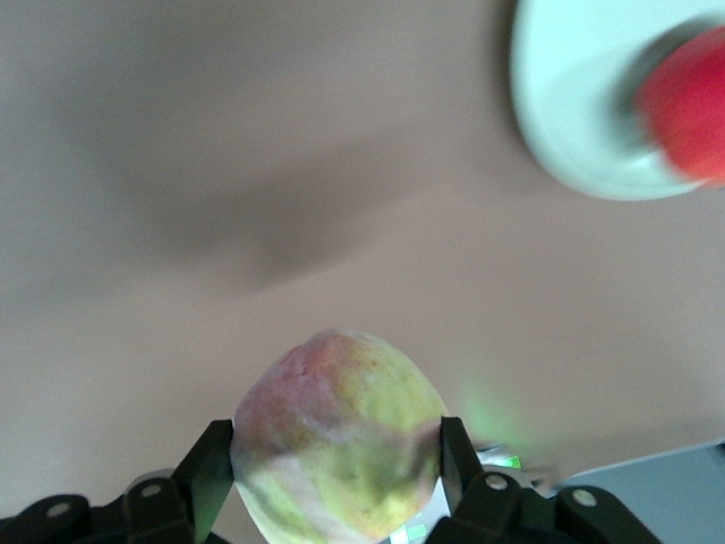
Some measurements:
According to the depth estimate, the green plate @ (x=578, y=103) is 10.1 inches from the camera.
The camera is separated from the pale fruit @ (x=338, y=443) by 4.5 inches.
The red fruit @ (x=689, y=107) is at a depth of 8.8 inches.
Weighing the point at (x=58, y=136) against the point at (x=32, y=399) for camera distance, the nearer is the point at (x=58, y=136).
